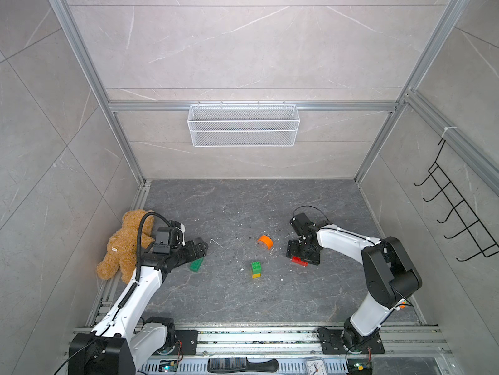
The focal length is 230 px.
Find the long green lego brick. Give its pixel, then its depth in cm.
(195, 265), 90.8 cm
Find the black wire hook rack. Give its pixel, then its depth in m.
(486, 247), 0.594 m
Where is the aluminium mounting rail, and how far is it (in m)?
(413, 341), 0.766 m
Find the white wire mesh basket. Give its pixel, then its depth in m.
(208, 129), 0.955 m
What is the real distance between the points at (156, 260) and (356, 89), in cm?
95.7
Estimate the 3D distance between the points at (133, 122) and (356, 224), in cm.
111.8
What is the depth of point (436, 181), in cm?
78.0
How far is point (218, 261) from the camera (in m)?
0.94
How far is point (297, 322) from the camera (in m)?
0.80
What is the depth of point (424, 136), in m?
0.84
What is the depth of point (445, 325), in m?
0.77
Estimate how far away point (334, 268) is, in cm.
92.2
